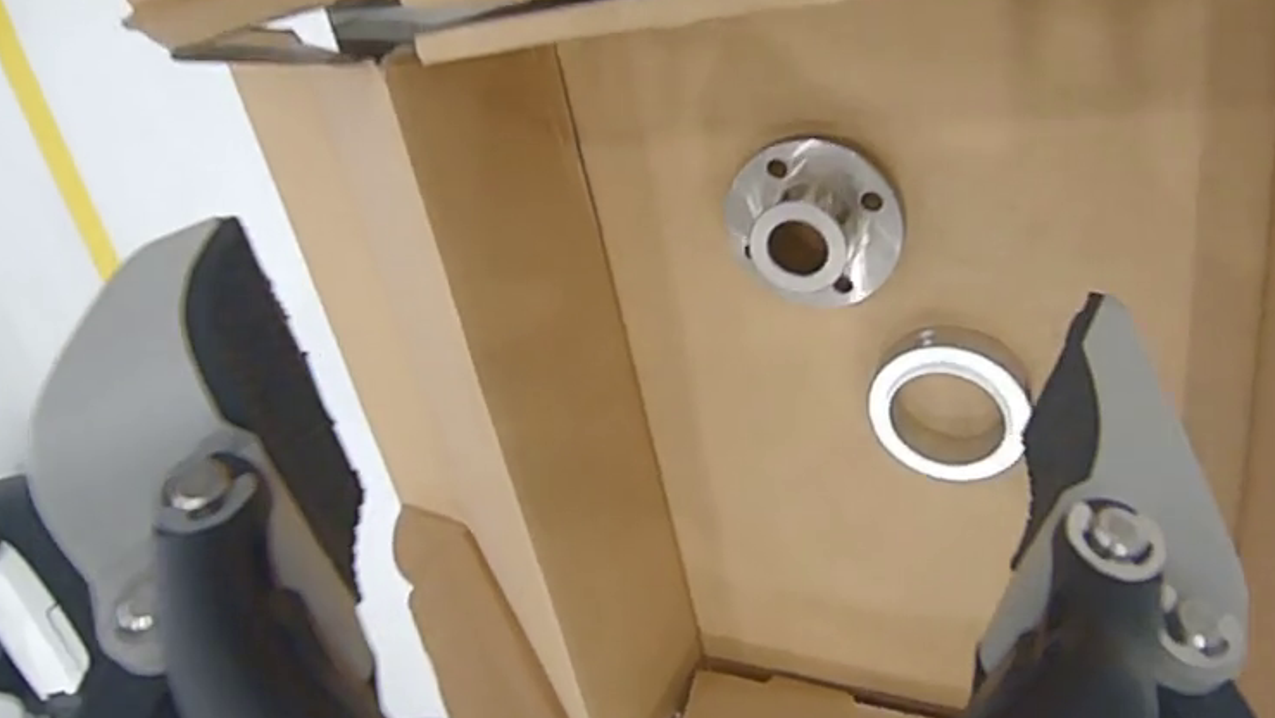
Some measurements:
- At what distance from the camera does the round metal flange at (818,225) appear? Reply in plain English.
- The round metal flange at (818,225) lies at roughly 236 mm from the camera.
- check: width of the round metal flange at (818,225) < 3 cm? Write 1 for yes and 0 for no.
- 0
